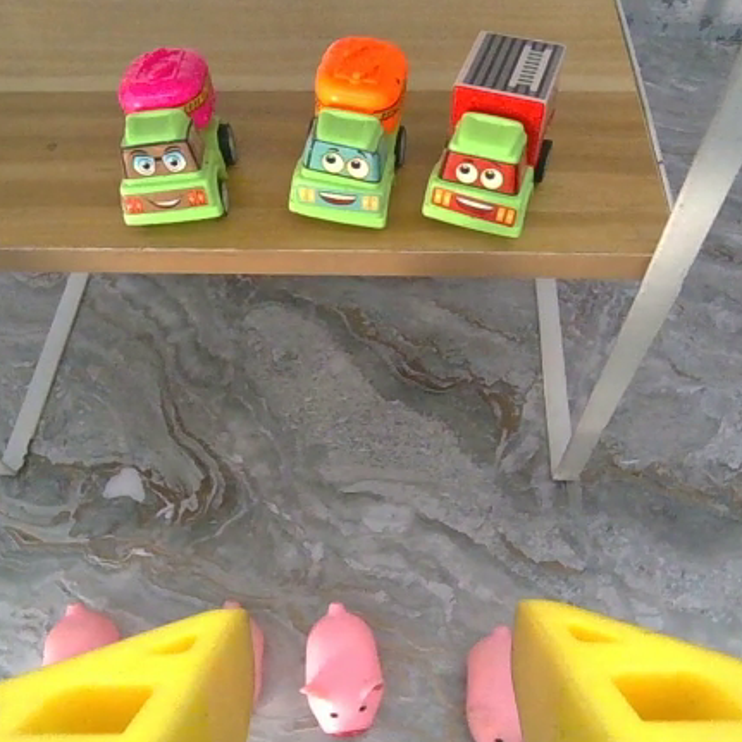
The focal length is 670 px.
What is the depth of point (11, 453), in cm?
34.7
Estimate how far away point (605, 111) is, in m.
0.232
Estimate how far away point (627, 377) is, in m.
0.246
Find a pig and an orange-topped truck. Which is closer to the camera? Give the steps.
Pig: at (345, 684), depth ≈ 26.4 cm
Orange-topped truck: at (357, 142), depth ≈ 18.6 cm
Compare the depths: 18.6 < 26.4
Answer: orange-topped truck
